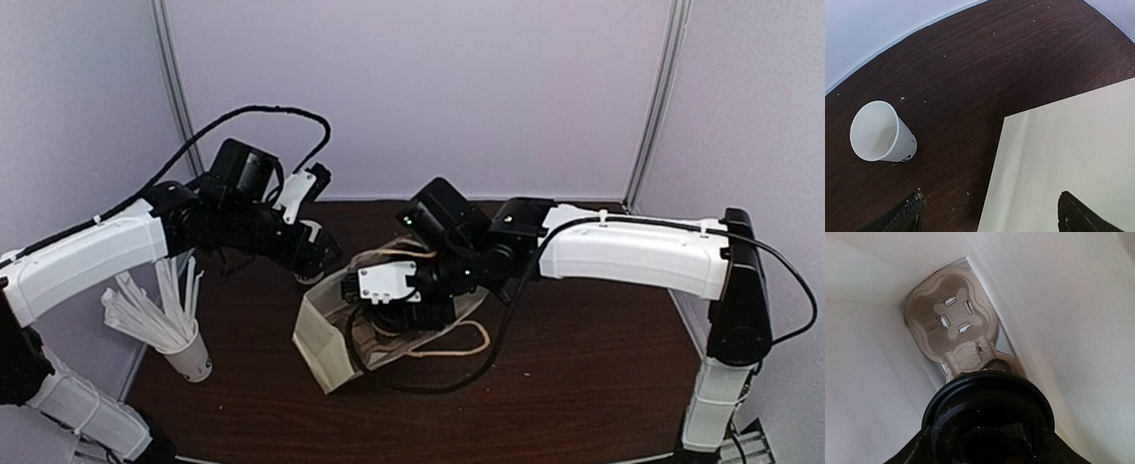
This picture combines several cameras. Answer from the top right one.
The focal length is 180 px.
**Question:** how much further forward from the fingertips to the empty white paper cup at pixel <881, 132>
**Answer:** 16.9 cm.

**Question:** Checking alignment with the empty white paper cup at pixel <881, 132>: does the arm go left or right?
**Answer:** Left.

